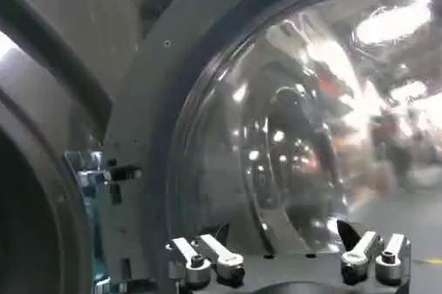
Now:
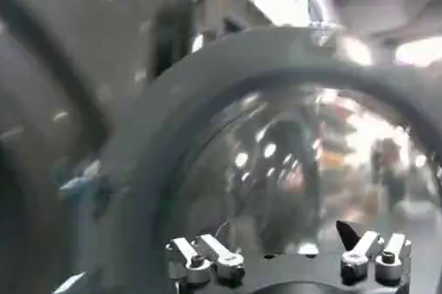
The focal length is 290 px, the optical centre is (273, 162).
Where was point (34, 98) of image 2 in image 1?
[24, 85]
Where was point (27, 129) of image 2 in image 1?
[23, 120]
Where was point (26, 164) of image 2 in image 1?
[30, 160]
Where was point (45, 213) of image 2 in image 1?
[62, 212]
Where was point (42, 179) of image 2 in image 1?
[51, 175]
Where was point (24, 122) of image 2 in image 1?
[18, 112]
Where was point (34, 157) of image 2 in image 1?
[37, 152]
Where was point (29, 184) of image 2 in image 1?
[37, 182]
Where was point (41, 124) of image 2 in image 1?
[38, 114]
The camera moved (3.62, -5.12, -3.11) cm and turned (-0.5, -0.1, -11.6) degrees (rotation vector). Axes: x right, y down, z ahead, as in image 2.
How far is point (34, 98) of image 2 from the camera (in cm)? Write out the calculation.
In image 1: (24, 85)
Lens distortion: small
Without the rotation = (24, 85) rotated by (0.5, 0.1, 11.6) degrees = (45, 34)
Parallax in y = 34 - 98 = -64 px
Pixels from centre = 34 - 162 = -128 px
Depth = (focal length * move down - pixels from centre * move ahead) / parallax = (290 * (-5.12) - (-128) * (-3.11)) / (-64) = (-1484.8 - 398.08) / (-64) = -1882.88 / (-64) = 29.4 cm
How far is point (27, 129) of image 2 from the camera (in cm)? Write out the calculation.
In image 1: (23, 120)
Lens distortion: small
Without the rotation = (23, 120) rotated by (0.5, 0.1, 11.6) degrees = (37, 68)
Parallax in y = 68 - 129 = -61 px
Pixels from centre = 68 - 162 = -94 px
Depth = (focal length * move down - pixels from centre * move ahead) / parallax = (290 * (-5.12) - (-94) * (-3.11)) / (-61) = (-1484.8 - 292.34) / (-61) = -1777.14 / (-61) = 29.1 cm
